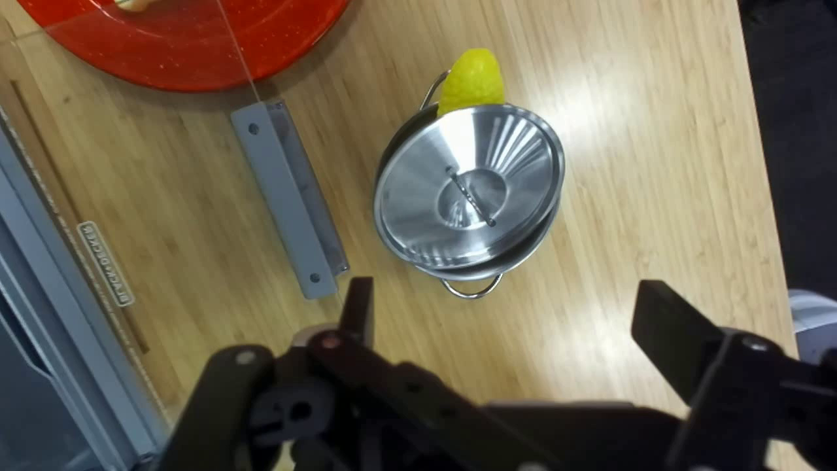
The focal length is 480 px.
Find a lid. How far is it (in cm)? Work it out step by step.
Pixel: (418, 222)
Edge pixels: (380, 235), (557, 137)
Apparent span = √((557 − 380)² + (235 − 137)²) = 202 px
Real span ≈ 12.1 cm
Distance from the camera = focal length × real span / apparent span = 480 × 12.1 / 202 = 28.8 cm
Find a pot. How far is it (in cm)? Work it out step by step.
Pixel: (475, 275)
Edge pixels: (414, 266), (523, 108)
Apparent span = √((523 − 414)² + (266 − 108)²) = 192 px
Real span ≈ 11.8 cm
Distance from the camera = focal length × real span / apparent span = 480 × 11.8 / 192 = 29.5 cm
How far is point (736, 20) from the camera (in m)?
0.340
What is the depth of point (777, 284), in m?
0.400
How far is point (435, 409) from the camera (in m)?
0.085
